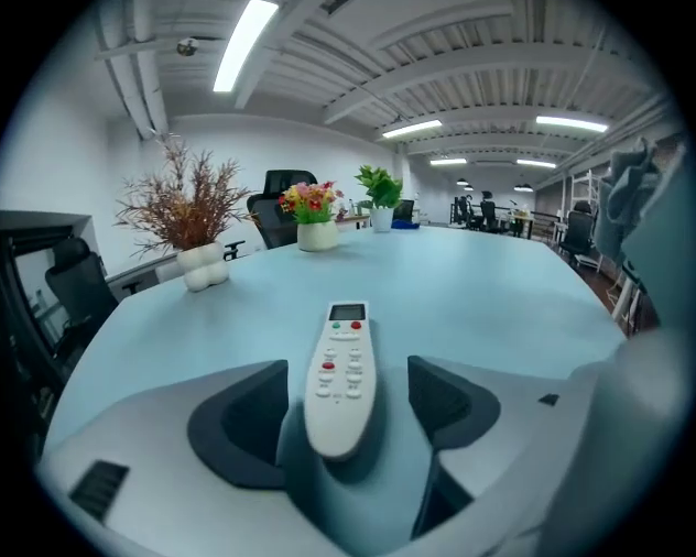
Of the point at x=205, y=214 and the point at x=420, y=137, nearest the camera position is the point at x=205, y=214.
From where the picture was taken, the point at x=454, y=182 is about 4.93 meters away.
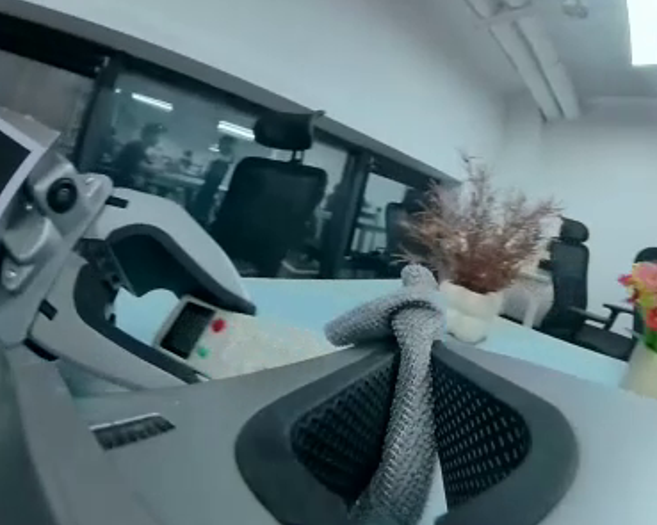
From where the picture was taken, the point at x=478, y=6 is about 1.17 meters away.
